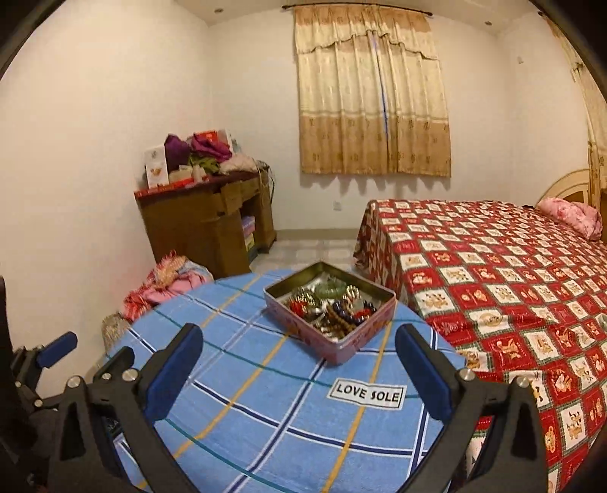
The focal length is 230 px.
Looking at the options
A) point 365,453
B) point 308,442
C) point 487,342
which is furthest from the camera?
point 487,342

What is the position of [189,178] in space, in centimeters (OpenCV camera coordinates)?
(-65.9, -49.7, 127.2)

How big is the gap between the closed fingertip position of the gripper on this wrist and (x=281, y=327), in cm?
28.6

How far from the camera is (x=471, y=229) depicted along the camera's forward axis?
77.9cm

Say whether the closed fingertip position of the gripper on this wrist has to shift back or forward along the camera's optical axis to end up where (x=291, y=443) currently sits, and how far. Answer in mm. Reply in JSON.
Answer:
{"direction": "forward", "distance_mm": 74}

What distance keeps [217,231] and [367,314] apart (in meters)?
1.083

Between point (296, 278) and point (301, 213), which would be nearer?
point (296, 278)

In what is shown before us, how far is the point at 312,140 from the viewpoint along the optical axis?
196.4 centimetres

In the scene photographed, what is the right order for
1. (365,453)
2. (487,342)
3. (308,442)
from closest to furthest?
(365,453), (308,442), (487,342)

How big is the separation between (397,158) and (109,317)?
2.512m

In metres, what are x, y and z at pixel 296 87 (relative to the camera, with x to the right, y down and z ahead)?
(0.004, -1.637, 1.783)

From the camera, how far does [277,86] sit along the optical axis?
5.899 feet

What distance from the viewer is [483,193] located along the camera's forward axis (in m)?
1.830

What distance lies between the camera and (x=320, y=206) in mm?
2299

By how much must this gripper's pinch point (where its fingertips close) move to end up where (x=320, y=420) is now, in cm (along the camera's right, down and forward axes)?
(2.7, 15.7, 10.0)

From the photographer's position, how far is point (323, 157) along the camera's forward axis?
2.021 m

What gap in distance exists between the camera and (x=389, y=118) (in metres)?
1.736

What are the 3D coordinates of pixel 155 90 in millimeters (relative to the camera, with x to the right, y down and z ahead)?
(-1041, -1244, 1141)

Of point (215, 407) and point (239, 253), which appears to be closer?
point (215, 407)

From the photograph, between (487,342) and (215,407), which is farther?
(487,342)

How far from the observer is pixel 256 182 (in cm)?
187.5

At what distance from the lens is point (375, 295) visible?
1.344 ft

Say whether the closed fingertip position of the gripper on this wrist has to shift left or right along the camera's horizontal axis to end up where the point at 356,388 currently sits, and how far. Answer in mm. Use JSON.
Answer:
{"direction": "right", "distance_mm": 77}

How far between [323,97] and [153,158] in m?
1.554

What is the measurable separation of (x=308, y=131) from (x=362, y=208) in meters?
0.917

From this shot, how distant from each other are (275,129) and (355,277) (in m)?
2.050

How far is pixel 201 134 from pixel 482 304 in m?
1.990
